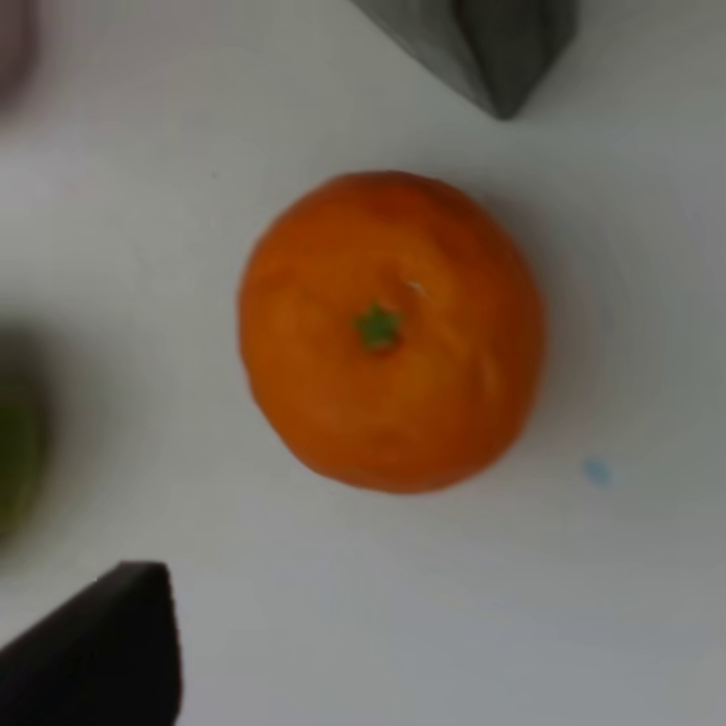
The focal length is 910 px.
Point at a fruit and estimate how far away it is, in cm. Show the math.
Position in the image: (390, 316)
Edge pixels: (390, 173), (390, 490)
Apparent size = 490 - 173 = 317 px
True size ≈ 7.3 cm
Depth = focal length * true size / apparent size = 910 * 7.3 / 317 = 21.0 cm
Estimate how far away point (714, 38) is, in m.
0.24
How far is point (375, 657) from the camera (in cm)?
25.0
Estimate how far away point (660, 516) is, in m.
0.24
